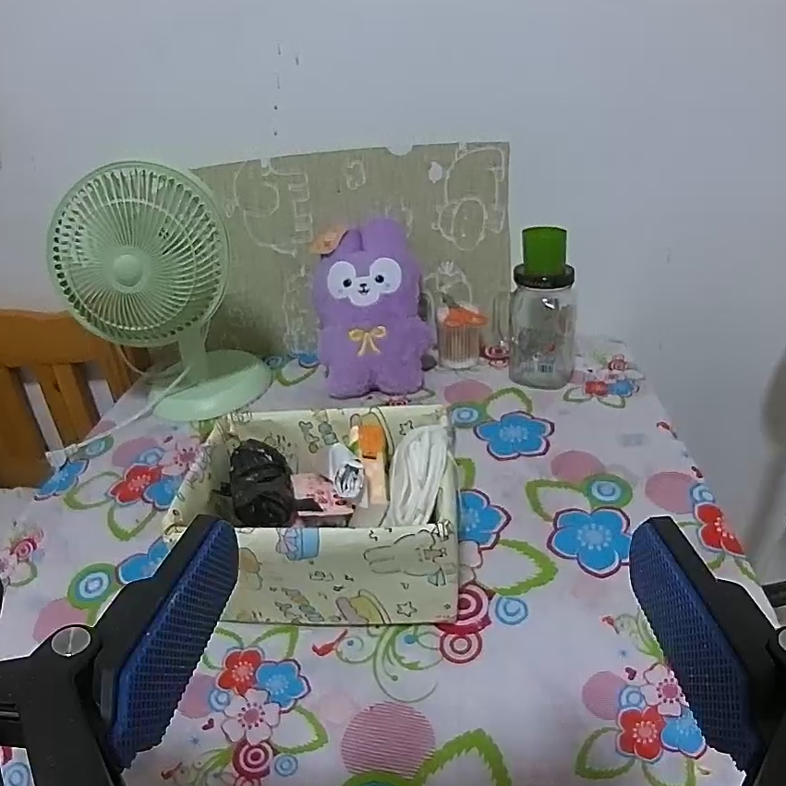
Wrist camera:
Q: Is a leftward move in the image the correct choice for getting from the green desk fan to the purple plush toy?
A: no
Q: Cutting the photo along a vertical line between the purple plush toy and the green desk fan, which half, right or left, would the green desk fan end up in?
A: left
